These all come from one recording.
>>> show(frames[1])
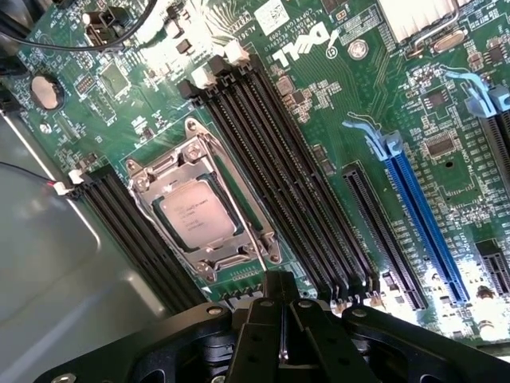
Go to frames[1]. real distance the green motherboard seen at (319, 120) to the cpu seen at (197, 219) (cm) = 9.5
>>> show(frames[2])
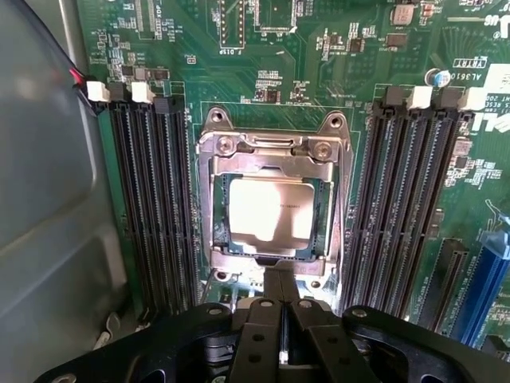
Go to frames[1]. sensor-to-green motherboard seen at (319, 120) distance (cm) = 15.5
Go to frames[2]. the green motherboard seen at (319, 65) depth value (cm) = 13.8
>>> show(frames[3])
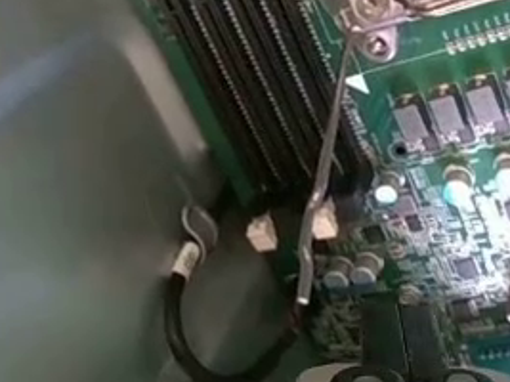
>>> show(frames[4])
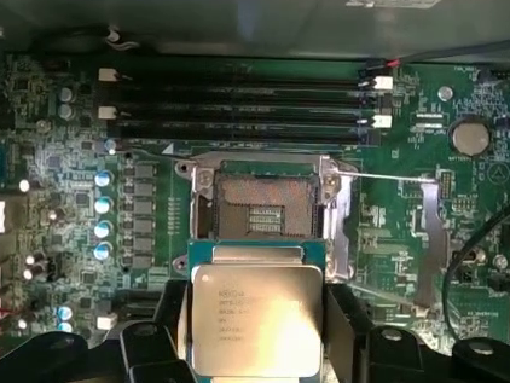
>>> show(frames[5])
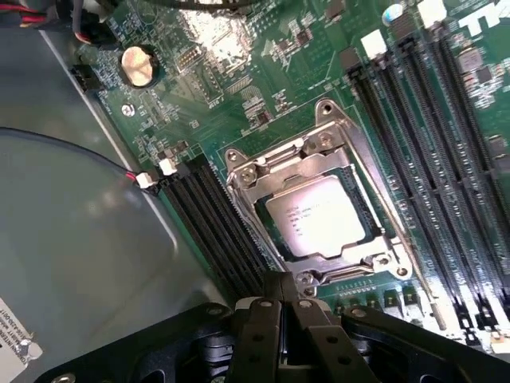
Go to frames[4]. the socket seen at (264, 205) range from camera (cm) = 27.2
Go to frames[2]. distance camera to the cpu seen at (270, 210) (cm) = 16.1
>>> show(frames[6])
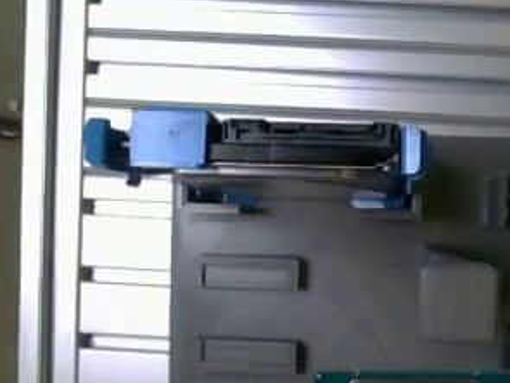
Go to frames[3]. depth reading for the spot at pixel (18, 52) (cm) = 18.2
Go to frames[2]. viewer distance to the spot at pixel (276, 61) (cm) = 14.0
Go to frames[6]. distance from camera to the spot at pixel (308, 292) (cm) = 37.6
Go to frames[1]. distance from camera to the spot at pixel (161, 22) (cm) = 15.9
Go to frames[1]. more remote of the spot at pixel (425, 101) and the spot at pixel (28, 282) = spot at pixel (28, 282)
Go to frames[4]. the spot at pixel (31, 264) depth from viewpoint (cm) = 26.7
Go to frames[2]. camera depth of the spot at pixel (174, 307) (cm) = 20.6
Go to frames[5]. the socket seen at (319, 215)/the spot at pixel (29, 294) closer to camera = spot at pixel (29, 294)
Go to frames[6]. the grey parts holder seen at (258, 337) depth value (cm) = 37.7
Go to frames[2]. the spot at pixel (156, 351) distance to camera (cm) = 8.3
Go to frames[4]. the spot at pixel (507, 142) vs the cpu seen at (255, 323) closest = cpu seen at (255, 323)
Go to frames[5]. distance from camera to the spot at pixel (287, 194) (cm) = 16.5
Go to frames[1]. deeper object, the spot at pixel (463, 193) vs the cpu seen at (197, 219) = cpu seen at (197, 219)
